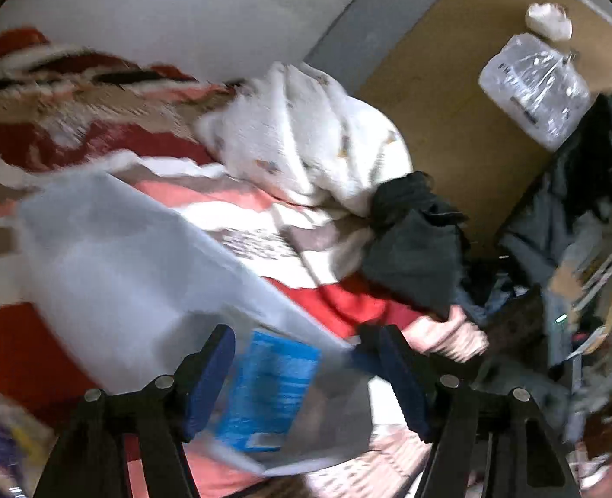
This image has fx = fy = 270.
nearest to cam (the spot at pixel <252, 164>|the spot at pixel <140, 235>) ... spot at pixel <140, 235>
which farther the spot at pixel <202, 177> vs the spot at pixel <274, 411> ... spot at pixel <202, 177>
the spot at pixel <321, 93> depth value (mm) ... 479
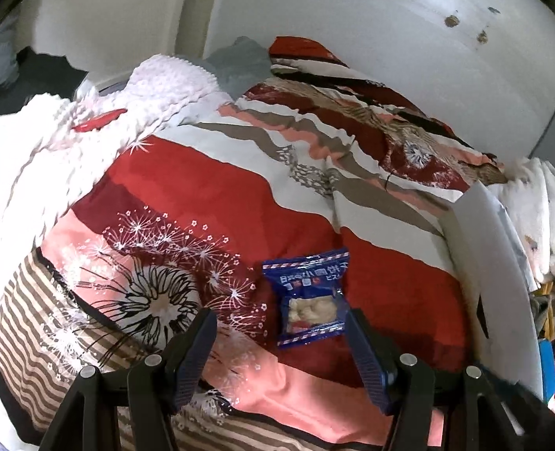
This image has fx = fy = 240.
nearest to cam (the blue snack packet at <309, 297>|the spot at pixel <303, 100>) ... blue snack packet at <309, 297>
which farther the spot at pixel <451, 312> vs the spot at pixel <438, 143> ... spot at pixel <438, 143>
the spot at pixel <313, 361> depth value (mm) ... 189
